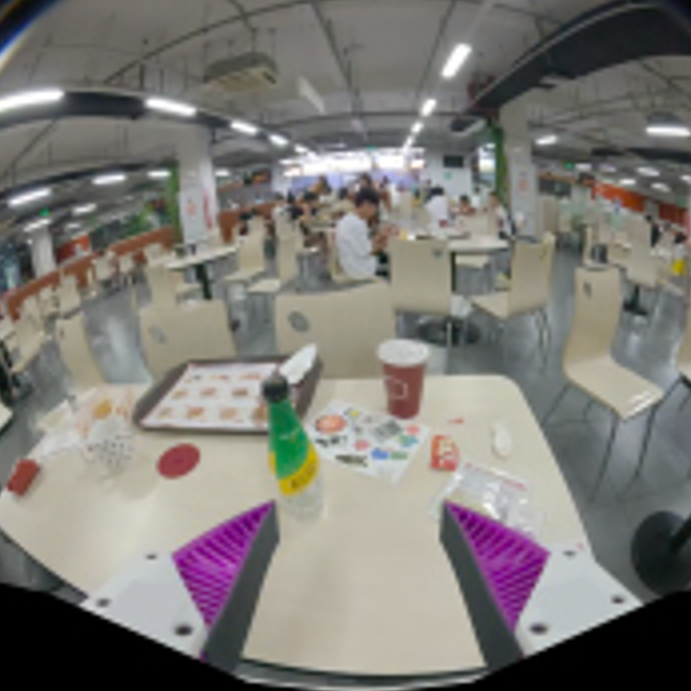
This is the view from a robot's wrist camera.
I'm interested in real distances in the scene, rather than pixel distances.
line length the spot at pixel (189,233) to the spot at pixel (337,85)	4.06 m
the spot at pixel (337,85) camera range	4.76 m
the spot at pixel (325,481) ↔ the spot at pixel (641,273) distance	3.84 m
